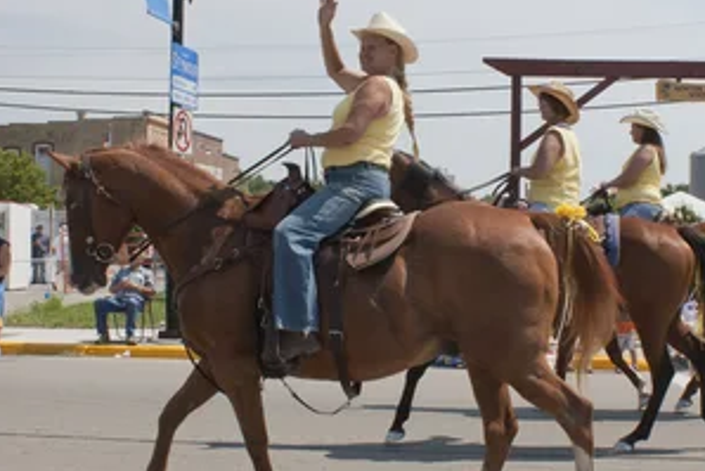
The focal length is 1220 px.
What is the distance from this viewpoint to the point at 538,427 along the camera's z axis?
10.3m

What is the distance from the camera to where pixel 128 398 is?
12.1 meters

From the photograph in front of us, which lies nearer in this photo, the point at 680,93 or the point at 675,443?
the point at 675,443

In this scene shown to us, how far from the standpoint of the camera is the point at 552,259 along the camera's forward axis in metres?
6.22

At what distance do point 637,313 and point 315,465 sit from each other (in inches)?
107

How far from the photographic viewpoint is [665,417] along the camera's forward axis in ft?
35.8

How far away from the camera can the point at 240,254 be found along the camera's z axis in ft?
20.8

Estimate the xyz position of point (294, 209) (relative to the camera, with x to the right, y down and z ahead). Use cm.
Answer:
(-30, -13, 638)

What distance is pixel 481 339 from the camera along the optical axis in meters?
5.99

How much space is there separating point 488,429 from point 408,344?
26.3 inches

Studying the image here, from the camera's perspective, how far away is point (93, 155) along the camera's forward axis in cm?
676

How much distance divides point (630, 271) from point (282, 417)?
3.40 metres

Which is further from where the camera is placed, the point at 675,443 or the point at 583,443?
the point at 675,443

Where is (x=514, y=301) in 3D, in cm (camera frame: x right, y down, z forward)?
(79, 32, 595)

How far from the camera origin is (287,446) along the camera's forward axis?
9.25 meters

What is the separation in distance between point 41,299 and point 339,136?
22.7 metres

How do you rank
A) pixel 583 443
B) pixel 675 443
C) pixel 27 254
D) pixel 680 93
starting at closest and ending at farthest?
pixel 583 443 < pixel 675 443 < pixel 680 93 < pixel 27 254

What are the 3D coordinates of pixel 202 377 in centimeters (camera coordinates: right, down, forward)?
(-80, 76, 662)

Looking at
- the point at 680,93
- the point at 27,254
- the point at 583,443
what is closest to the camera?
the point at 583,443

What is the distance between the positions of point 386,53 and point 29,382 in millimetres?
8266

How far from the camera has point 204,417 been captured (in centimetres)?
1084

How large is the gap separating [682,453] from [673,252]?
4.96 ft

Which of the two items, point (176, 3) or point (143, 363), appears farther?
point (176, 3)
